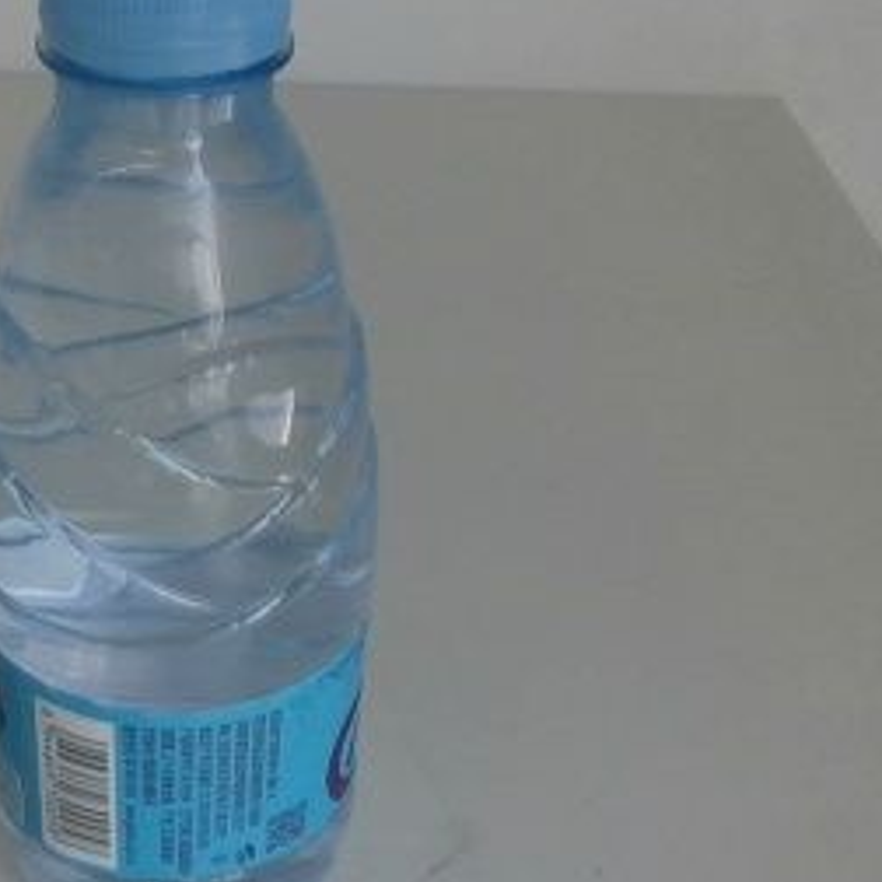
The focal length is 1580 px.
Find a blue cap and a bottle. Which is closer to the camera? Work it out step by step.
Blue cap: at (145, 15), depth ≈ 19.0 cm
Bottle: at (166, 428), depth ≈ 21.6 cm
Depths: 19.0 < 21.6
Closer: blue cap
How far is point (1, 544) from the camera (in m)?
0.24
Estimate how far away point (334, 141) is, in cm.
56.3
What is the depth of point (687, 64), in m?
0.60
